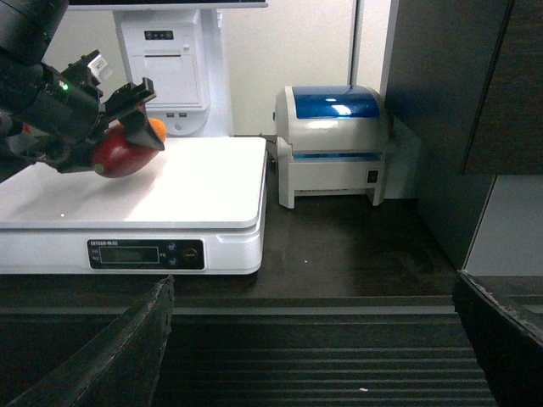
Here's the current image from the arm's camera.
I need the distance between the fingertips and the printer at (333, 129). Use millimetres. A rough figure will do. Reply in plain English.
425 mm.
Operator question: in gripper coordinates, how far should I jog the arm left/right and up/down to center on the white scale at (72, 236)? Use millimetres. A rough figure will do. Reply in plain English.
Move the gripper 237 mm to the left and 142 mm down.
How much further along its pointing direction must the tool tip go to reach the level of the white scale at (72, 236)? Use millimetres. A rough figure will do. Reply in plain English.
Close to 229 mm.
